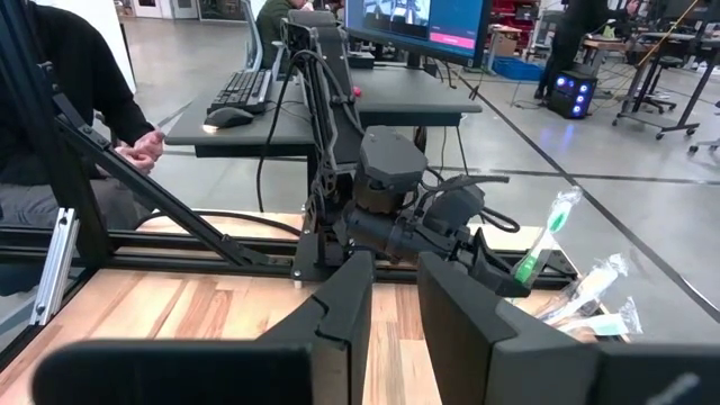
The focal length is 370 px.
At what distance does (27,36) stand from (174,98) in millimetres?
3511

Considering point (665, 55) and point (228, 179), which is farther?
point (665, 55)

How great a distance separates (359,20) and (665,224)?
2.58 m

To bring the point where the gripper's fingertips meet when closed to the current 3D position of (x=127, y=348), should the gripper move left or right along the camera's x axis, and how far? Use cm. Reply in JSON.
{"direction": "left", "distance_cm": 3.3}

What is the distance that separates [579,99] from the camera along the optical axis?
4.19 m

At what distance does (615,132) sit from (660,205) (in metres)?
1.73

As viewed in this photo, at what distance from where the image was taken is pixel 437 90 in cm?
107.9

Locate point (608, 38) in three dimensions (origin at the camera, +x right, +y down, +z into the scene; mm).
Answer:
(2845, -1895, 4156)

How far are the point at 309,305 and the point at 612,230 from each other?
9.279 ft

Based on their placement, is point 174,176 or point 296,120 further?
point 174,176

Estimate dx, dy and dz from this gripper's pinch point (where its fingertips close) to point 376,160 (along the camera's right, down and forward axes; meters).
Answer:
(0.004, -0.059, 0.229)

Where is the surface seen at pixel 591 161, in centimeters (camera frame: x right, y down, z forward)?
(210.6, -38.8, 330.9)

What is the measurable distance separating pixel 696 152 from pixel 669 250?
86.76 inches

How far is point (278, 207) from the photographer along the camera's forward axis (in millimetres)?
2315

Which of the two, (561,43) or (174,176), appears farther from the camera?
(561,43)

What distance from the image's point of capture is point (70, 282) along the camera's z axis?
515 mm

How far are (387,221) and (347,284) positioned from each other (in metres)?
0.30

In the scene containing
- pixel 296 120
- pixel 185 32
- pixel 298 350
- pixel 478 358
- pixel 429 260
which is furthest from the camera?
pixel 185 32

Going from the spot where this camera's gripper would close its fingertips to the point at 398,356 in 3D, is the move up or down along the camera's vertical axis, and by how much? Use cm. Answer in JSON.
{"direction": "down", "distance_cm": 17.0}

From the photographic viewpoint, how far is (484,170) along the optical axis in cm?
301.4

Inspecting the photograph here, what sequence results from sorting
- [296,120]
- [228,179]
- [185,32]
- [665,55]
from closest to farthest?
[296,120] → [228,179] → [665,55] → [185,32]

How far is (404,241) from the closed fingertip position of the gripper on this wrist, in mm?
273

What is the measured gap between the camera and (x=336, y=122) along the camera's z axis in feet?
1.46

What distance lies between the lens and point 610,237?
7.487ft

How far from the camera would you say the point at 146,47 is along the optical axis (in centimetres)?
497.2

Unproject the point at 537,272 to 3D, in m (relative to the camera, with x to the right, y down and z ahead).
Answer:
(0.190, 0.074, 0.390)

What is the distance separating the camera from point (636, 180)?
3.04m
